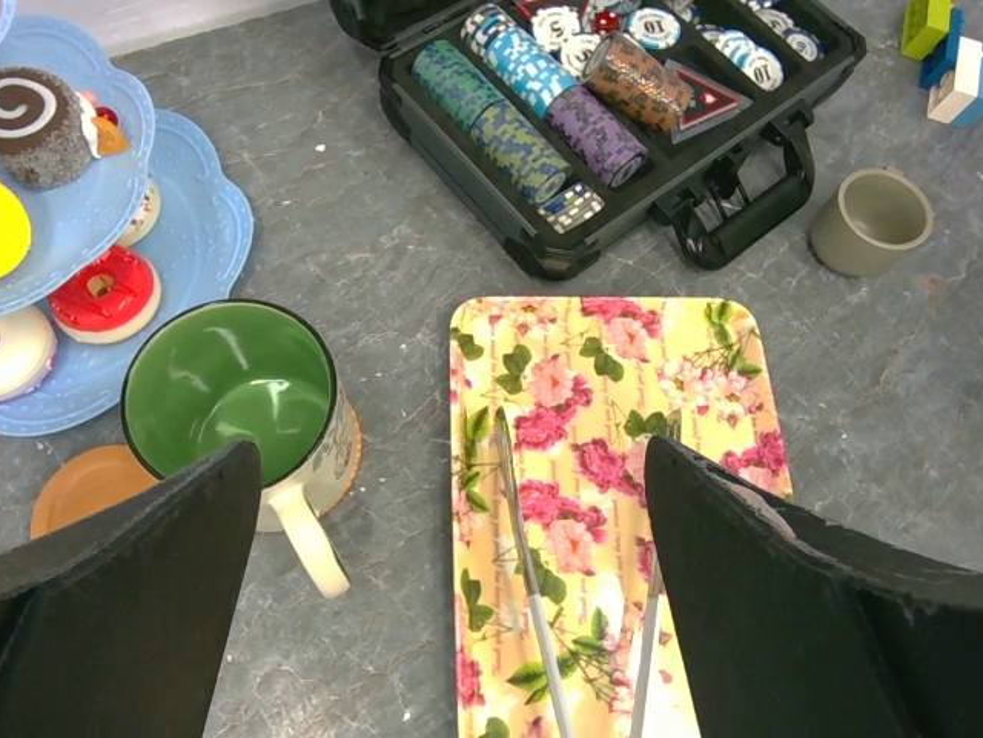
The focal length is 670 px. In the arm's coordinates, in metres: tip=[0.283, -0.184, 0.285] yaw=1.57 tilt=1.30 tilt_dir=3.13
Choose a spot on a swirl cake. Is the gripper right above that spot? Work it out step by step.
Swirl cake: pixel (34, 116)
Going straight down, the gripper lands at: (435, 585)
Offset right in the picture ≈ -0.213 m
Offset up in the picture ≈ 0.219 m
Picture right, in the arm's axes = (cos(yaw), sin(yaw)) = (cos(1.57), sin(1.57)) = (0.001, 1.000)
Picture up, in the arm's axes = (-sin(yaw), cos(yaw)) = (-1.000, 0.001)
Move = offset right * picture right + offset up * picture up = -0.213 * (0.001, 1.000) + 0.219 * (-1.000, 0.001) = (-0.219, -0.213) m
Goal = tip + move = (0.283, -0.184) + (-0.219, -0.213) = (0.064, -0.397) m
Distance to move = sqrt((-0.219)^2 + (-0.213)^2) = 0.305 m
Lined up (within 0.02 m)? 0.305 >= 0.02, so no
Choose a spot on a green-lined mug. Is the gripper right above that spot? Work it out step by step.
Green-lined mug: pixel (234, 380)
Going straight down, the gripper lands at: (435, 585)
Offset right in the picture ≈ -0.123 m
Offset up in the picture ≈ 0.114 m
Picture right, in the arm's axes = (cos(yaw), sin(yaw)) = (cos(1.57), sin(1.57)) = (0.001, 1.000)
Picture up, in the arm's axes = (-sin(yaw), cos(yaw)) = (-1.000, 0.001)
Move = offset right * picture right + offset up * picture up = -0.123 * (0.001, 1.000) + 0.114 * (-1.000, 0.001) = (-0.114, -0.123) m
Goal = tip + move = (0.283, -0.184) + (-0.114, -0.123) = (0.169, -0.307) m
Distance to move = sqrt((-0.114)^2 + (-0.123)^2) = 0.168 m
Lined up (within 0.02 m)? 0.168 >= 0.02, so no
